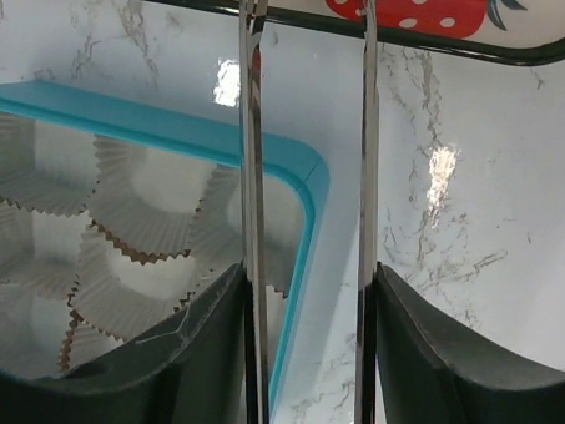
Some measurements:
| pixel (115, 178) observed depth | 255 mm |
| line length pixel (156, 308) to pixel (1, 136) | 125 mm |
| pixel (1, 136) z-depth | 269 mm |
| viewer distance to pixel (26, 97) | 226 mm |
